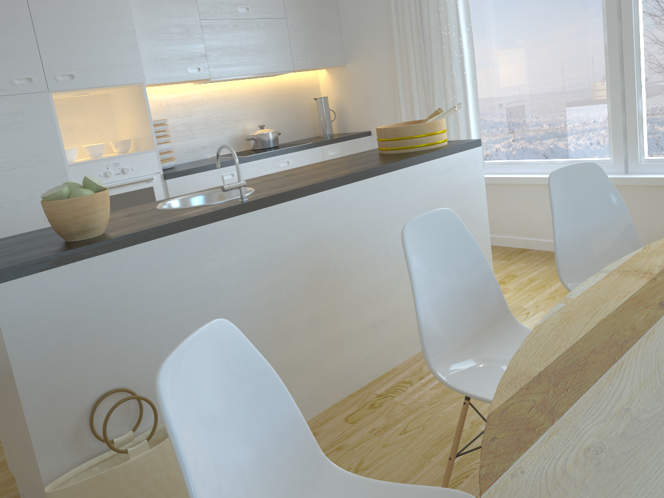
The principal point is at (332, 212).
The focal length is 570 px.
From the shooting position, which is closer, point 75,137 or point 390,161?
point 390,161

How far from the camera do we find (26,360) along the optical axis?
1635 millimetres

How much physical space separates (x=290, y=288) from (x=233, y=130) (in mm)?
2824

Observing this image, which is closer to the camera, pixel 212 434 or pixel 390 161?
pixel 212 434

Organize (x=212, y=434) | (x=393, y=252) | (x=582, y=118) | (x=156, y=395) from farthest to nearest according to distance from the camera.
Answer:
(x=582, y=118) → (x=393, y=252) → (x=212, y=434) → (x=156, y=395)

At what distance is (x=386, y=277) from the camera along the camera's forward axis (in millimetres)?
2647

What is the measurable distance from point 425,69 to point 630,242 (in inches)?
99.9

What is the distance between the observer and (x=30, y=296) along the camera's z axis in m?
1.63

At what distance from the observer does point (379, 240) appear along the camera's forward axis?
102 inches

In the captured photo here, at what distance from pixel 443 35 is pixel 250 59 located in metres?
1.48

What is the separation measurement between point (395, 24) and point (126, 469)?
380 centimetres

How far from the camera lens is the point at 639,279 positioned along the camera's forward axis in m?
1.44

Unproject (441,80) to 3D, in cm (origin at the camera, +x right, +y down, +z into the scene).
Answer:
(82, -100, 431)

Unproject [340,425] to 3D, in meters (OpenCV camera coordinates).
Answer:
(0.04, 0.85, 2.30)

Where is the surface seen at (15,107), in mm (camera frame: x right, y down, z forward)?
(-1761, -588, 3197)

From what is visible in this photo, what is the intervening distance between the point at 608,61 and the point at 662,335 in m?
2.91

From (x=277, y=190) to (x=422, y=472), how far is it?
1.15 m

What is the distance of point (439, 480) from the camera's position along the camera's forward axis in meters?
1.89

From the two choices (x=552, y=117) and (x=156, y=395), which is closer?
(x=156, y=395)

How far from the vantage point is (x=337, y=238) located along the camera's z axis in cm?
243

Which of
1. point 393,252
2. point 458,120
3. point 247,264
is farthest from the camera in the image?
point 458,120

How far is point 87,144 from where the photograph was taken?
13.2 feet

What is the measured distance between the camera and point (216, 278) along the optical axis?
6.70 ft
